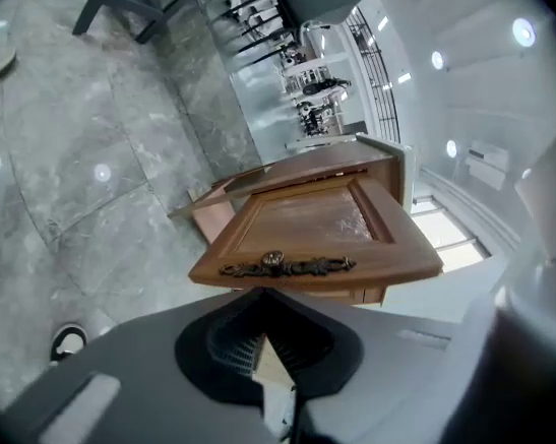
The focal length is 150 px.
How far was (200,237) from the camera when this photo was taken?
69.1 cm

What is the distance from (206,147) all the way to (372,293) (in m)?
1.027

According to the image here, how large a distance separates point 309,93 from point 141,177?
4203 millimetres

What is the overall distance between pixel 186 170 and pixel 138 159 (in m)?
0.239

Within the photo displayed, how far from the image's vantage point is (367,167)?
29.4cm

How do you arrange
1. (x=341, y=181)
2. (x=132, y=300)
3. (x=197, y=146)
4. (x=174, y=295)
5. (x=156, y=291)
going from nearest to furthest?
(x=341, y=181)
(x=132, y=300)
(x=156, y=291)
(x=174, y=295)
(x=197, y=146)

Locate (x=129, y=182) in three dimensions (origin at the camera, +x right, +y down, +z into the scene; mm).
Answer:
(-523, -137, 391)

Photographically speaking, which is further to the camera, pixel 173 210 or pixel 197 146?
pixel 197 146

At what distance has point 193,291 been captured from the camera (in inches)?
24.24

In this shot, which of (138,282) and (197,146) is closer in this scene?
(138,282)

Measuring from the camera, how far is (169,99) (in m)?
0.518

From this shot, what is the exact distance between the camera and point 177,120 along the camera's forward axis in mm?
581

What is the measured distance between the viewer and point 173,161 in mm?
571

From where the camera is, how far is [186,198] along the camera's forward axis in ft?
2.083

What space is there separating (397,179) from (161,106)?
938 millimetres

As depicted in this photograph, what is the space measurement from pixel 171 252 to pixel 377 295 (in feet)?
2.742

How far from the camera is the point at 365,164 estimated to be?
29.2 cm

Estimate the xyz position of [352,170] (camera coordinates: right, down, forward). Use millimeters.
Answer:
(159, -108, 304)

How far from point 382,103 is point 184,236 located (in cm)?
699.3

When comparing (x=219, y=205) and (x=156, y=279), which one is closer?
(x=156, y=279)

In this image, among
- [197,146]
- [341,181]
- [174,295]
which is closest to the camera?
[341,181]

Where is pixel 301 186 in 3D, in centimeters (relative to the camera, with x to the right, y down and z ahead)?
(5.4, -8.0, 34.2)

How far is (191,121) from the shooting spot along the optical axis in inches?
25.52
